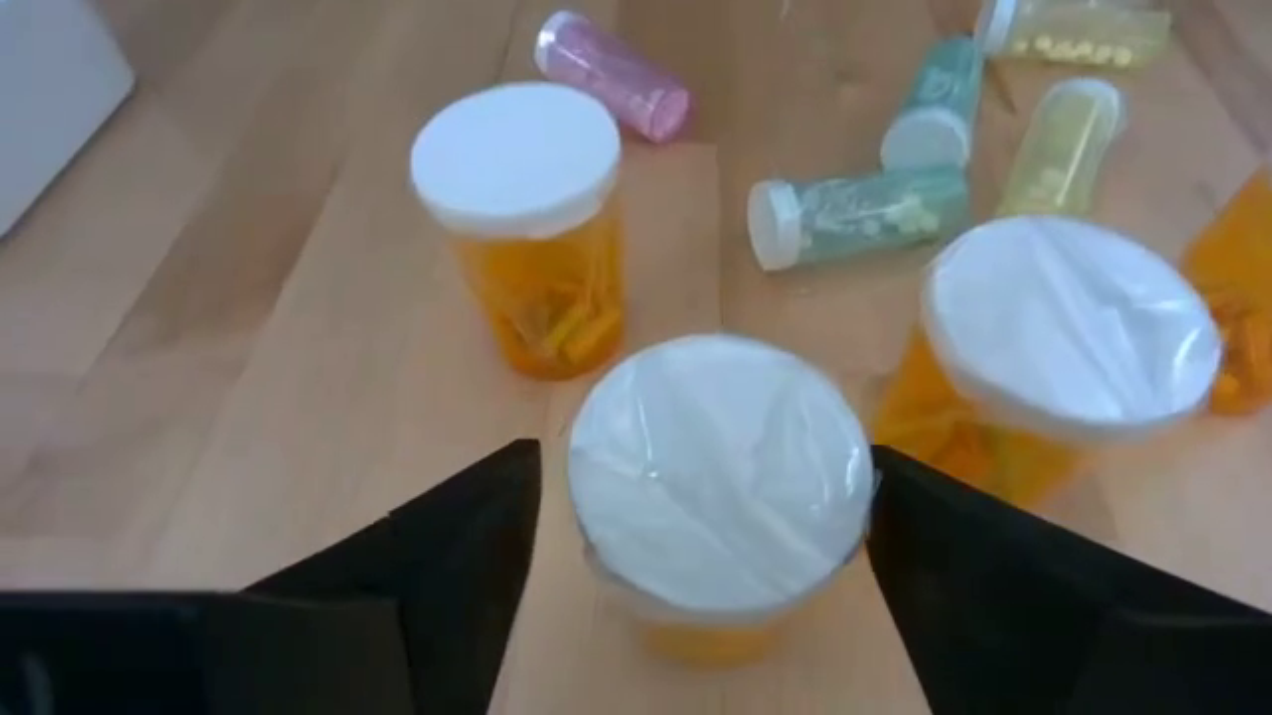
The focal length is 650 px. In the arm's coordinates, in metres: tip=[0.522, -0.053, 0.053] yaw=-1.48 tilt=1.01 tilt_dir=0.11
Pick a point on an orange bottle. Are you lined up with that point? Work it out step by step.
Orange bottle: at (720, 493)
Going straight down, the gripper lands at: (701, 475)
Error right in the image: about 0.002 m
Error up in the image: about -0.009 m
Image right, in the arm's axes = (cos(yaw), sin(yaw)) = (cos(-1.48), sin(-1.48)) = (0.091, -0.996)
Image up, in the arm's axes = (-sin(yaw), cos(yaw)) = (0.996, 0.091)
Move = error right * image right + error up * image up = 0.002 * (0.091, -0.996) + (-0.009) * (0.996, 0.091) = (-0.009, -0.003) m
Goal = tip + move = (0.522, -0.053) + (-0.009, -0.003) = (0.513, -0.056) m
Length of the move = sqrt((-0.009)^2 + (-0.003)^2) = 0.009 m
Lined up (within 0.02 m)? 0.009 < 0.02, so yes
